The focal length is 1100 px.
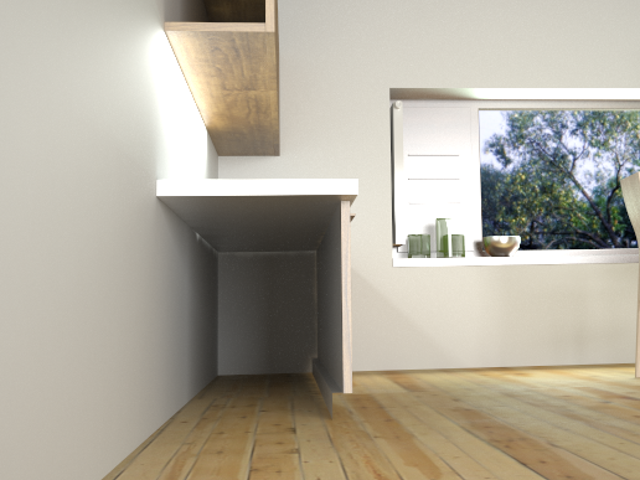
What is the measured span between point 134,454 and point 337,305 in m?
1.26

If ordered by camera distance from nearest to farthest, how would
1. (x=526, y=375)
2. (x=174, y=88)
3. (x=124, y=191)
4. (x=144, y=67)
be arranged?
(x=124, y=191) < (x=144, y=67) < (x=174, y=88) < (x=526, y=375)

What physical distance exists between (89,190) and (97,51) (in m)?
0.33

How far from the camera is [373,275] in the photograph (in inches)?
272

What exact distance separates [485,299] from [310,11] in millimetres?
2148

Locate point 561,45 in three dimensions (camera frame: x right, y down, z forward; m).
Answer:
(1.58, -1.28, 7.05)

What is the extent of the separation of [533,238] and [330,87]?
1.74 metres

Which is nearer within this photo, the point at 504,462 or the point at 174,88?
the point at 504,462

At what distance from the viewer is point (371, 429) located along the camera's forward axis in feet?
11.2

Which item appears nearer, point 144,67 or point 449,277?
point 144,67

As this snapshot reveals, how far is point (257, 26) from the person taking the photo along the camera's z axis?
12.7 feet

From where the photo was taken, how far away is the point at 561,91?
7111mm

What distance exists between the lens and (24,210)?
71.3 inches

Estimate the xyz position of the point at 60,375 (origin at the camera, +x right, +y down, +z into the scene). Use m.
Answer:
(-0.47, 0.25, 2.10)

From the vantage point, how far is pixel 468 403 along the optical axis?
14.0 ft

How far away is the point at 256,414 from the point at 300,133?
3.17m

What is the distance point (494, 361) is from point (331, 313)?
252cm

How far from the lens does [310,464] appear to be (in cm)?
269

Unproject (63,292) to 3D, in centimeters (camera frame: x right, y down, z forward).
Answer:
(-48, 10, 213)

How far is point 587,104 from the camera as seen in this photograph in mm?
7433

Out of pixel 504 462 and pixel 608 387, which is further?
pixel 608 387

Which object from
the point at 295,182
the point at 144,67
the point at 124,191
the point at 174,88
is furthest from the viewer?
the point at 174,88

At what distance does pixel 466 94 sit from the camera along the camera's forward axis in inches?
285
